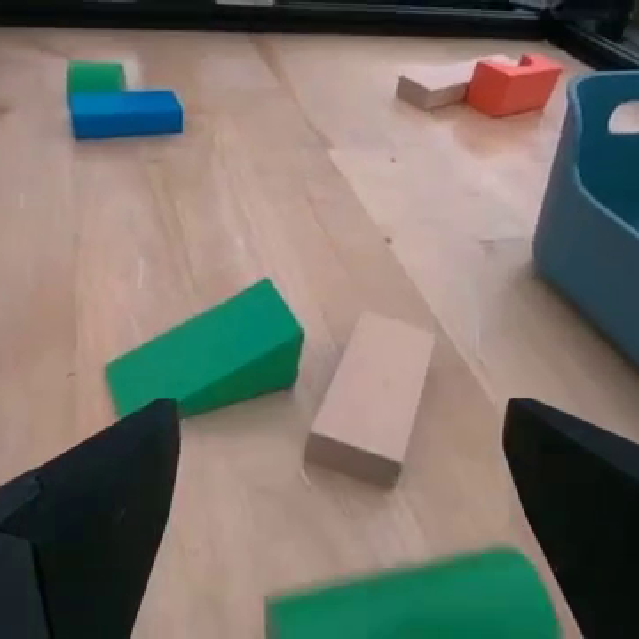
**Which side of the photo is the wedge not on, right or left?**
right

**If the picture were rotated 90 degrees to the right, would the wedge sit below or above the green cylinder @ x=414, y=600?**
above

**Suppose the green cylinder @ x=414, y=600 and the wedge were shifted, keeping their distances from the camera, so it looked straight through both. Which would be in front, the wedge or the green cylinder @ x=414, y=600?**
the green cylinder

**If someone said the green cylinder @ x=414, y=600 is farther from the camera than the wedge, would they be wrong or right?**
wrong

